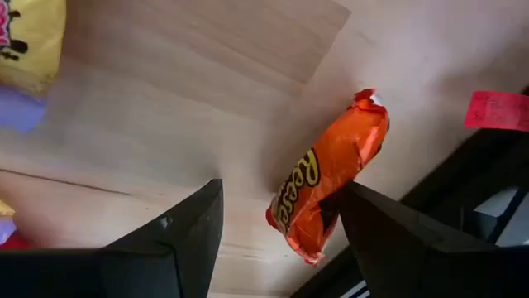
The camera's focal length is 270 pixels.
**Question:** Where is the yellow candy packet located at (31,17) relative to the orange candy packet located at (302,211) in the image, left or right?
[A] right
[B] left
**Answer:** [B]

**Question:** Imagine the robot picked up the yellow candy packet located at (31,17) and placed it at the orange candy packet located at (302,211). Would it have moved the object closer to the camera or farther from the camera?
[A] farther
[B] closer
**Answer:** [A]

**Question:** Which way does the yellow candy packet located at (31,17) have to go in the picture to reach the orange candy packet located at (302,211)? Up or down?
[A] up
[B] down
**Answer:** [B]

